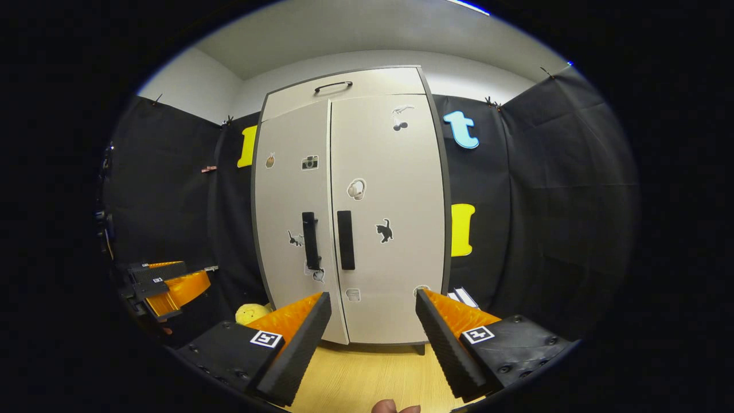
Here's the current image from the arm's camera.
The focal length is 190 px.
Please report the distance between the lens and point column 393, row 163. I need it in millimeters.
~394 millimeters
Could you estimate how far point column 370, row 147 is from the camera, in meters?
~0.399 meters
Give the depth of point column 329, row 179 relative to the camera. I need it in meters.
~0.409 meters
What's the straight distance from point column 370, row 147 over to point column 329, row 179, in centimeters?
~12.8 centimeters
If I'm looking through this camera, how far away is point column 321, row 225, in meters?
~0.406 meters
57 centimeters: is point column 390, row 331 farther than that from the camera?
No
